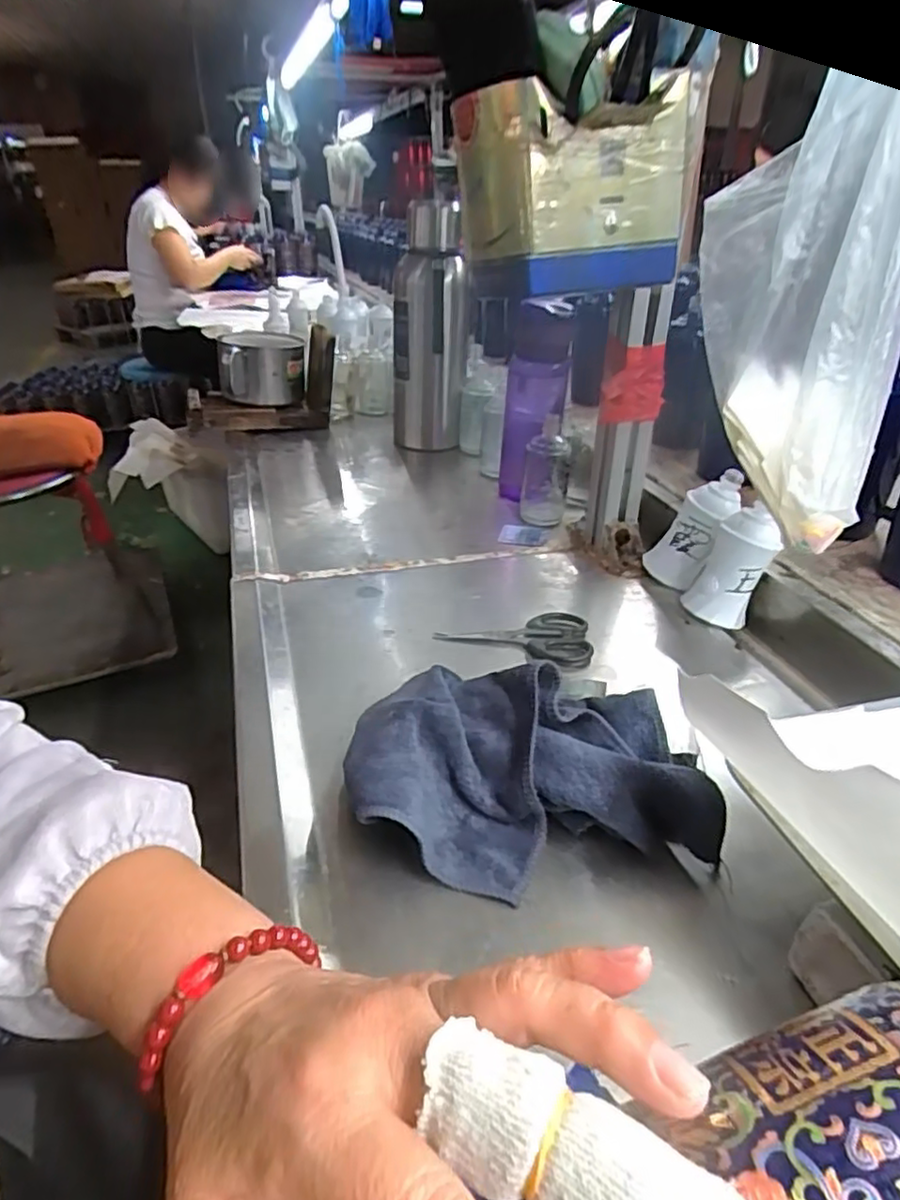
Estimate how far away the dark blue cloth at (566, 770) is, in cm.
41.3
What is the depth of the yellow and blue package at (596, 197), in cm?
55.1
